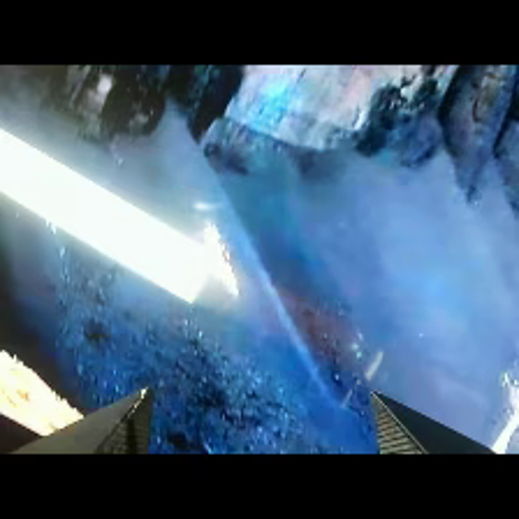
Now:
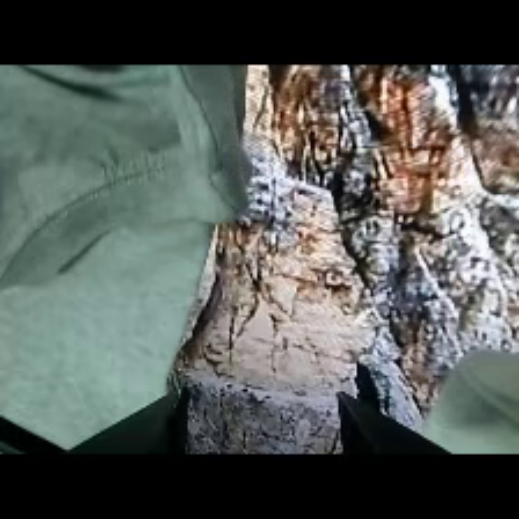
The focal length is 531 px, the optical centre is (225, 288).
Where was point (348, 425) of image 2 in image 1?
on the gripper
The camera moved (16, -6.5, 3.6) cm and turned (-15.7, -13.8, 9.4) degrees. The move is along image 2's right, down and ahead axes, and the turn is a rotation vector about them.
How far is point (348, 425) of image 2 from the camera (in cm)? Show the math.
Match in image 1: it moves with the camera, so can't triangulate
Depth by eye ≈ 17.8 cm
